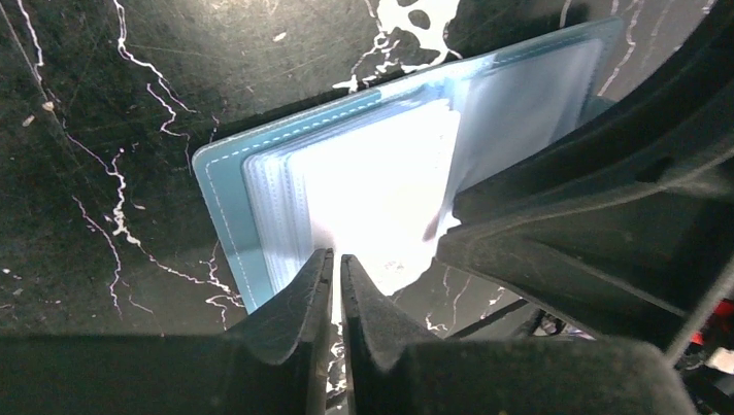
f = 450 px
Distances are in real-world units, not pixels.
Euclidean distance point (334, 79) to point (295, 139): 2 centimeters
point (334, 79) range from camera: 13 centimeters
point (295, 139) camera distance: 13 centimeters
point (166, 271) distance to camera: 14 centimeters
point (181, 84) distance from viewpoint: 10 centimeters
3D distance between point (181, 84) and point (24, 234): 6 centimeters
